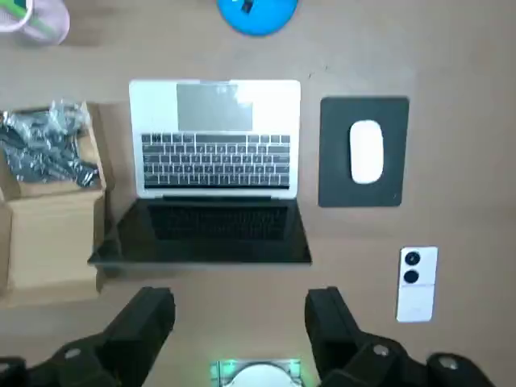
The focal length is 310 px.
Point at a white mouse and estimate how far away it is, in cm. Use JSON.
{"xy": [366, 139], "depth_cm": 56.0}
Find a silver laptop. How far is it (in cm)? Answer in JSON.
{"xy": [210, 139], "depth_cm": 57.4}
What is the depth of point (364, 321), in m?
0.661
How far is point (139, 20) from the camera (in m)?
0.534
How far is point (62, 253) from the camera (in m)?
0.539
